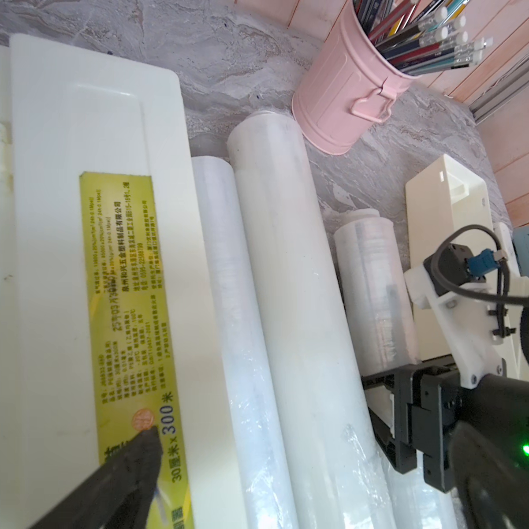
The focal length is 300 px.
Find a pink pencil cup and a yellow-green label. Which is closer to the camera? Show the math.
Pink pencil cup: at (351, 87), depth ≈ 28.1 cm
Yellow-green label: at (136, 403), depth ≈ 12.3 cm
Depths: 12.3 < 28.1
Answer: yellow-green label
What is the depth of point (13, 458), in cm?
10.7
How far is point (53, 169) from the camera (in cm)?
13.1
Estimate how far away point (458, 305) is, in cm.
20.7
